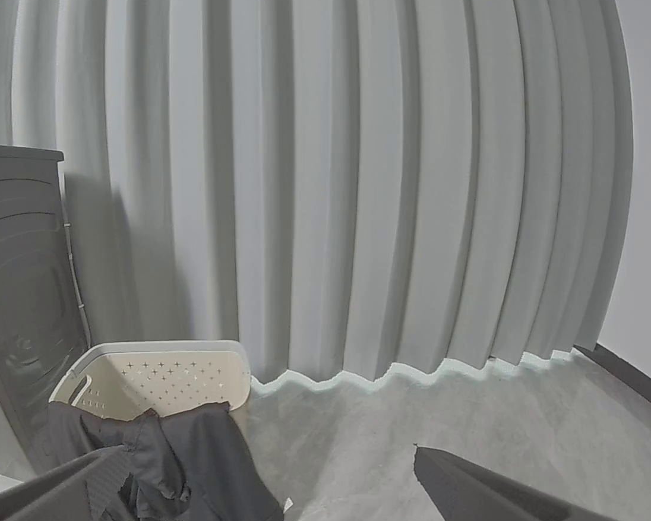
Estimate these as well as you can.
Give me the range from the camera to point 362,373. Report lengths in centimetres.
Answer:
I'd say 111.1 centimetres.
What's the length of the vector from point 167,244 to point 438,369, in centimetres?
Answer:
Estimated: 114.1 centimetres.
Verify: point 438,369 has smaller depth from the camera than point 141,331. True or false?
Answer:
false
